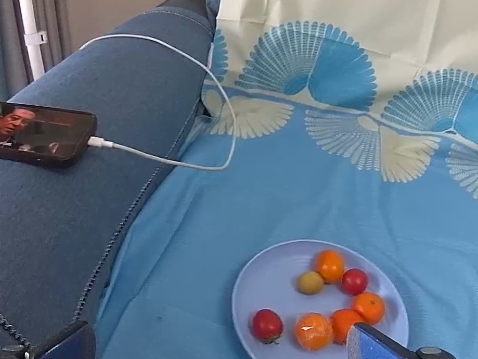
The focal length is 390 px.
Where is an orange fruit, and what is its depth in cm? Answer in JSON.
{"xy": [313, 329], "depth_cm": 36.2}
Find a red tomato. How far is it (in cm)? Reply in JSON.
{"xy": [267, 326], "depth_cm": 37.2}
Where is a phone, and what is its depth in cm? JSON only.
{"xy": [48, 136], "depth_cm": 32.5}
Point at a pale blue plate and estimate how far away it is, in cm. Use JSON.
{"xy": [265, 284], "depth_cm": 42.7}
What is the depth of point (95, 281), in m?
0.383
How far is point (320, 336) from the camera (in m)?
0.360
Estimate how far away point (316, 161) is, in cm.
60.1
